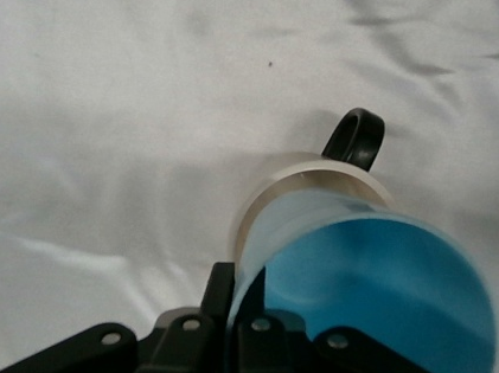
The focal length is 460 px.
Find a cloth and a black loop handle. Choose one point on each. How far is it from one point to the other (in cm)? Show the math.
Cloth: pixel (135, 18), depth: about 30.9 cm
Black loop handle: pixel (356, 139), depth: about 25.4 cm
Difference across the image: about 15.9 cm
Depth difference = 30.9 - 25.4 = 5.5 cm
Distance = sqrt(difference across the image^2 + depth difference^2) = sqrt(15.9^2 + 5.5^2) = 16.8 cm
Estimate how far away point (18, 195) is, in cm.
31.3
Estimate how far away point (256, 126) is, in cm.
31.6
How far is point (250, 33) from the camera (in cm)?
31.2
